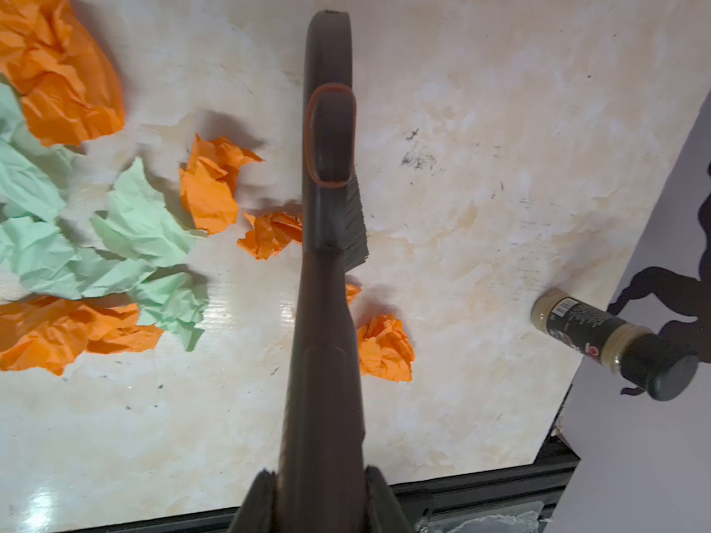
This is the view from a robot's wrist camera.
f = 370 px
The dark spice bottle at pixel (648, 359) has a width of 0.035 metres.
